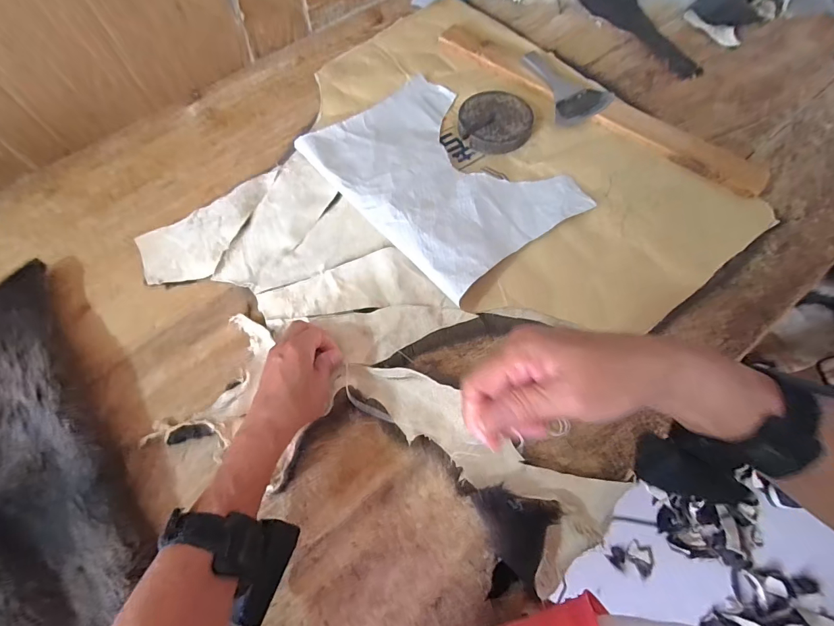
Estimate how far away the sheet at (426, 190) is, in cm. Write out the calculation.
Edges: (295, 143), (595, 205)
Actual span: about 38.0 cm
Apparent span = sqrt((595 - 295)^2 + (205 - 143)^2) = 306 px
Focal length: about 400 px
Depth = focal length * actual span / apparent span = 400 * 38.0 / 306 = 49.7 cm
